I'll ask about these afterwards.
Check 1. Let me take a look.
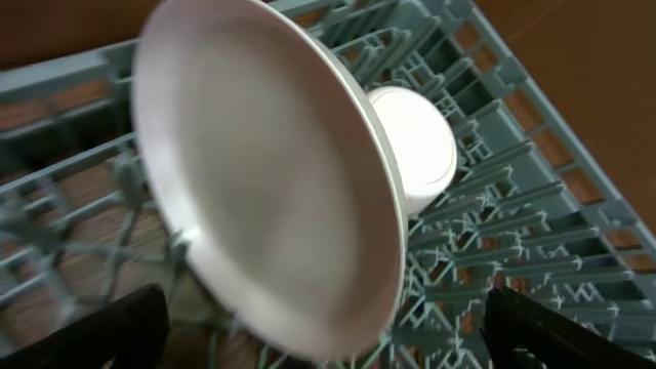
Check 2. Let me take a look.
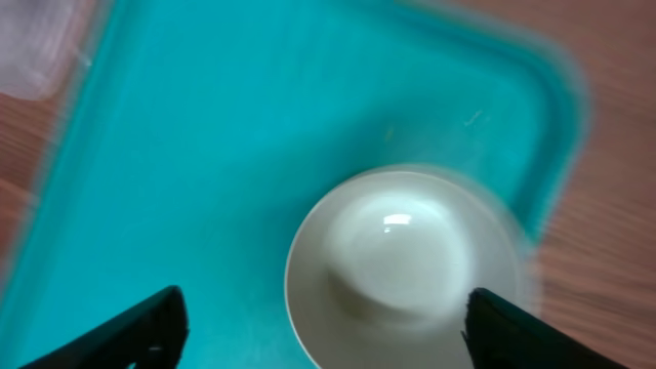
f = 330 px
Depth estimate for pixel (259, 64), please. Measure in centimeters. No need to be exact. 22 cm
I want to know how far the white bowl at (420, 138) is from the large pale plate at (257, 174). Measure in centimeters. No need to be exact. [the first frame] 14 cm
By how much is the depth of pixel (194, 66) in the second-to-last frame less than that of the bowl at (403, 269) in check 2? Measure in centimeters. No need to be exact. 4 cm
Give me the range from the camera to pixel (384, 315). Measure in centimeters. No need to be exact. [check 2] 21 cm
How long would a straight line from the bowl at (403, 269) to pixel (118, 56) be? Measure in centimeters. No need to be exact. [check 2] 24 cm
